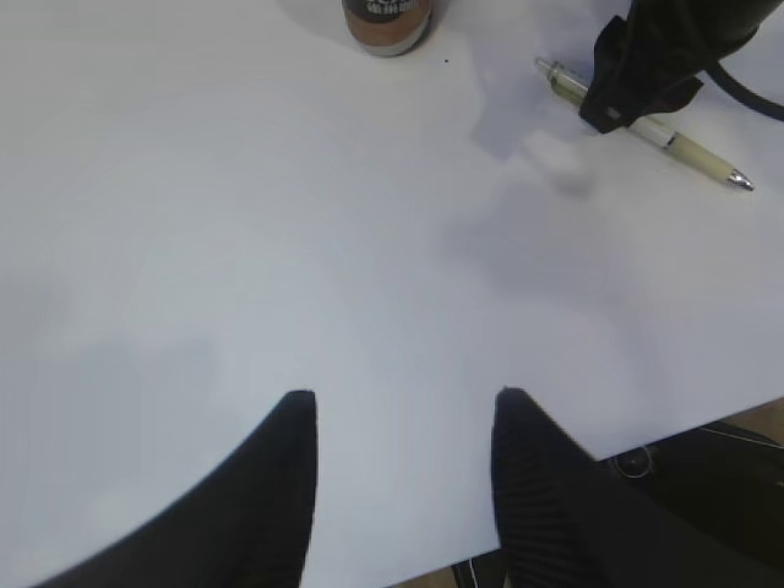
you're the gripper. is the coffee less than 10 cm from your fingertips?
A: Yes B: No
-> B: No
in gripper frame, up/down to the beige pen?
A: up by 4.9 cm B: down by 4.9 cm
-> A: up by 4.9 cm
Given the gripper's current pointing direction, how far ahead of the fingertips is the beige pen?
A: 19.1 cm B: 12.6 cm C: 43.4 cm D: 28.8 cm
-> D: 28.8 cm
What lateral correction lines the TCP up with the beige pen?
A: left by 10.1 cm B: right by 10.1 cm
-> B: right by 10.1 cm
